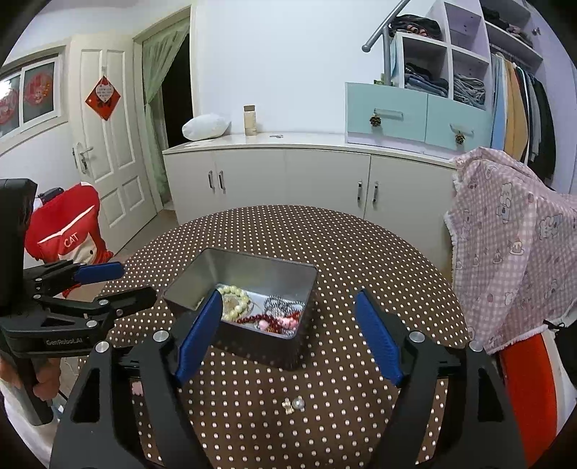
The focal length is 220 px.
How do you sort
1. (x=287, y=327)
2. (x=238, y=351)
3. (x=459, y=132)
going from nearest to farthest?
(x=238, y=351) < (x=287, y=327) < (x=459, y=132)

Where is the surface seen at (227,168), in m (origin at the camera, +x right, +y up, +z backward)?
(-0.300, 0.335, -1.051)

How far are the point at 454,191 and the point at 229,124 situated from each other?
142.7cm

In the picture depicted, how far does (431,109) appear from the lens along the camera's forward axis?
705 millimetres

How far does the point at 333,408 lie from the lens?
0.507 feet

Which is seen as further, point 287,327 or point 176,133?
point 176,133

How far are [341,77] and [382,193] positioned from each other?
0.757 m

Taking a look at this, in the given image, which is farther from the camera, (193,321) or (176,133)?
(176,133)

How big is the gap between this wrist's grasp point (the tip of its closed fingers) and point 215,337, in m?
0.117

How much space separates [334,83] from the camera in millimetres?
1066

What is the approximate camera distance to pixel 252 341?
0.574 ft

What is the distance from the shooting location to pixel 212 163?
3.479ft

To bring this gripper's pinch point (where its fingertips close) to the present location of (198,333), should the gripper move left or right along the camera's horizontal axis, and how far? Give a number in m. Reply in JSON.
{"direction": "left", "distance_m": 0.038}

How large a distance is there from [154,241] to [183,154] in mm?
871

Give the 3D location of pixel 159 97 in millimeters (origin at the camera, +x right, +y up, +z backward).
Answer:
(-1403, 1516, -1799)

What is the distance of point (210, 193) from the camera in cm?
116.0

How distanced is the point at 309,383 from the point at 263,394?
0.045 metres

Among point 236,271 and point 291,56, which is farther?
point 291,56

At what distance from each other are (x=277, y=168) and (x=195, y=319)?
95.7 cm

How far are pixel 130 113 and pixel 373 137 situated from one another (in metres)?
2.064

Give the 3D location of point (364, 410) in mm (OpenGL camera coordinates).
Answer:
(70, -160, -148)

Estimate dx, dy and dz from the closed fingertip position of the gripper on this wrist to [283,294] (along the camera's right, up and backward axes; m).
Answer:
(-0.006, -0.036, -0.137)

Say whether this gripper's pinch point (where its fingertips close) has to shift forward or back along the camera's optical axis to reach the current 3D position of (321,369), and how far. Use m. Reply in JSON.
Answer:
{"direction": "forward", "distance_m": 0.062}

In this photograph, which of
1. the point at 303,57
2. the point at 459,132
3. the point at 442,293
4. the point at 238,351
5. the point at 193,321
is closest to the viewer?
the point at 193,321

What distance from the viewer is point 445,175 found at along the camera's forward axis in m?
0.747

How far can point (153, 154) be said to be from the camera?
1.919 m

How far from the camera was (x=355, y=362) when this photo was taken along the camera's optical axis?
0.638 ft
